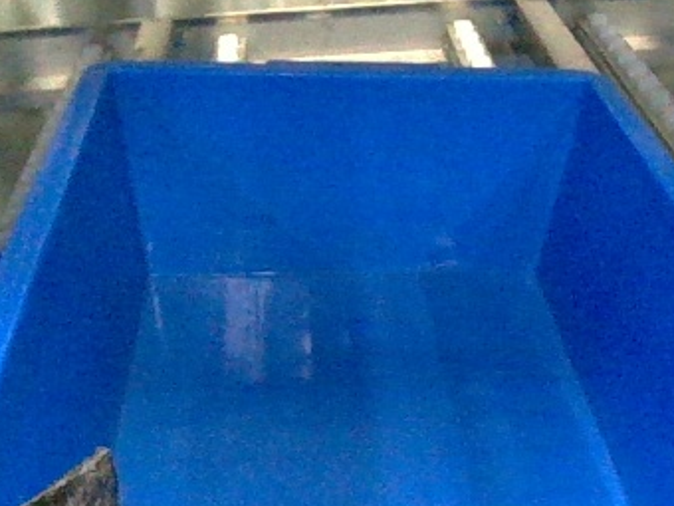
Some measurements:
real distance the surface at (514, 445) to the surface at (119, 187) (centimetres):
31.9
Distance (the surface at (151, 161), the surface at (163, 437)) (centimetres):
20.3
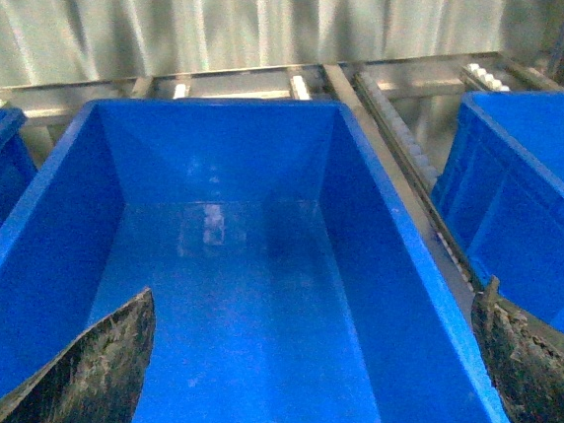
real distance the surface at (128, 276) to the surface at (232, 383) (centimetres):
20.7
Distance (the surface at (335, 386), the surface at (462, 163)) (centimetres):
33.5
